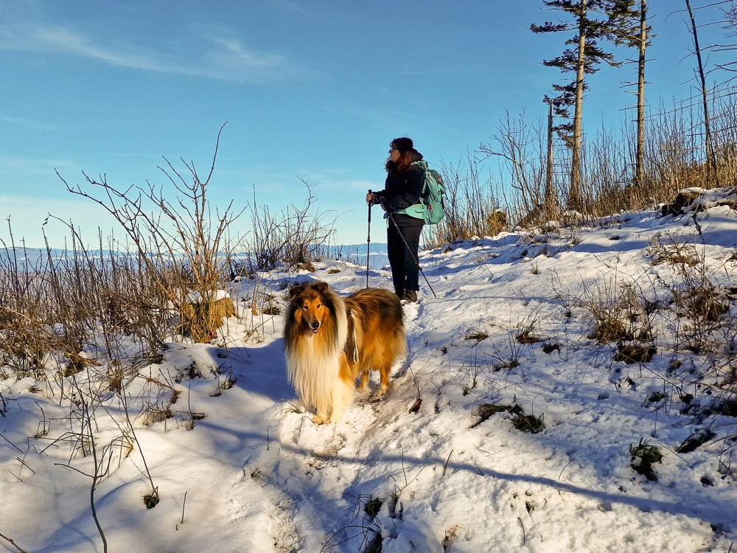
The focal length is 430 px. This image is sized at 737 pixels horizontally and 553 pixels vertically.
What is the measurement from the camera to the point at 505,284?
18.4 feet

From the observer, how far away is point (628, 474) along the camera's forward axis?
2.05 metres

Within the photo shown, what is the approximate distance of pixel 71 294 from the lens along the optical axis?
5.22 meters

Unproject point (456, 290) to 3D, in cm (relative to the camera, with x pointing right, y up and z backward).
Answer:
(127, -20, -620)

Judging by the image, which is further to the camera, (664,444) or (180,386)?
(180,386)

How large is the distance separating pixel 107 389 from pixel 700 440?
4211 mm

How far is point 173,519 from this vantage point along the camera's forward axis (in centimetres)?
229

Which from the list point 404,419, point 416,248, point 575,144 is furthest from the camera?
point 575,144

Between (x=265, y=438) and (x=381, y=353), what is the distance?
4.28ft

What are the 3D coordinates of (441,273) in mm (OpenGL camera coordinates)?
(1375, 48, -8031)

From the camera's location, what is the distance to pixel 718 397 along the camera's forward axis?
7.36 feet

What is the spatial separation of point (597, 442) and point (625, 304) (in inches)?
69.1

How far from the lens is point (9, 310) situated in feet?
12.1

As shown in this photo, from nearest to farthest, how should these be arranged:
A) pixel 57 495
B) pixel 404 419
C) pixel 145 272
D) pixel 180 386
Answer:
pixel 57 495 → pixel 404 419 → pixel 180 386 → pixel 145 272

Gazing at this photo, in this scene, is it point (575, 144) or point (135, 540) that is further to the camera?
point (575, 144)

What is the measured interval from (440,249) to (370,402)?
8.07 metres

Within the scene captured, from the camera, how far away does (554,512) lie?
1.96 metres

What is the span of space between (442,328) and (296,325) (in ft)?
6.29

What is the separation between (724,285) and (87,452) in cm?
493

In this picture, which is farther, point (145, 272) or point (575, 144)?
point (575, 144)

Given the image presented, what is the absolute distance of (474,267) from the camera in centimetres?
756

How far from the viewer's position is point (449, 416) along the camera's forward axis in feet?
9.58

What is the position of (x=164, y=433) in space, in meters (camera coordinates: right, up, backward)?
(-1.46, -1.12, -3.07)
